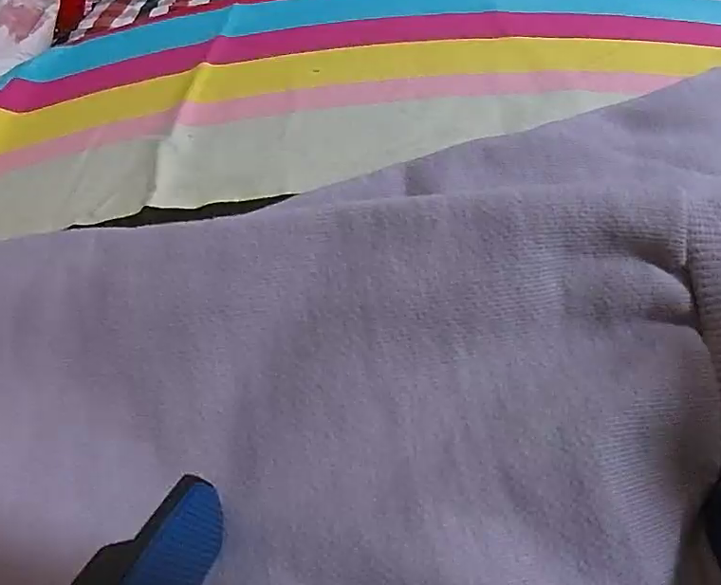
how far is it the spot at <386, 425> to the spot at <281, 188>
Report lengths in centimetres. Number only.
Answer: 12.3
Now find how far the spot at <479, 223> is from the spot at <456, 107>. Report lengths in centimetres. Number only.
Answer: 13.0
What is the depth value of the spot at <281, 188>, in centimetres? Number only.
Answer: 21.0
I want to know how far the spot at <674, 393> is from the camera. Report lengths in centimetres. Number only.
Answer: 10.1
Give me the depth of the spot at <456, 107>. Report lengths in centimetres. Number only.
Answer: 23.5
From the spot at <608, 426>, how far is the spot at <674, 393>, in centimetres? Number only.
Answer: 1.6
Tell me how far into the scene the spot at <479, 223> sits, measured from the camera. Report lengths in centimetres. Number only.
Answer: 12.2
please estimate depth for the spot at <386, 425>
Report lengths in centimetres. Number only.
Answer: 10.9
